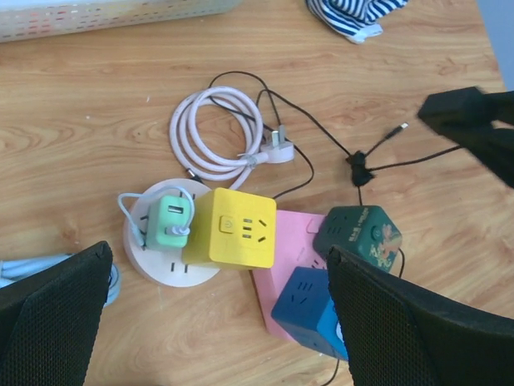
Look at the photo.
In a coordinate system for this image where y increases upward, would the blue cube near (303,314) get a lower y value than the yellow cube near (233,229)?
Yes.
Suppose a haze effect is added that grows stronger toward the bottom of the picture; which of the blue cube near (303,314) or the yellow cube near (233,229) looks hazier?
The blue cube.
